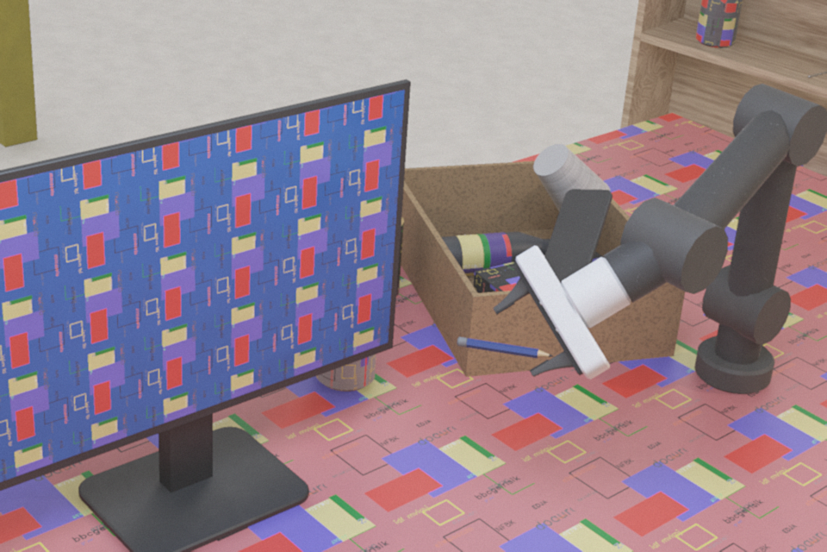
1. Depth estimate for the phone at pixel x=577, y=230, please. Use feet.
6.4
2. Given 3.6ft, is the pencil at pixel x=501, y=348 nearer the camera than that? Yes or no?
no
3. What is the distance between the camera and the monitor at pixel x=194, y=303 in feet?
4.8
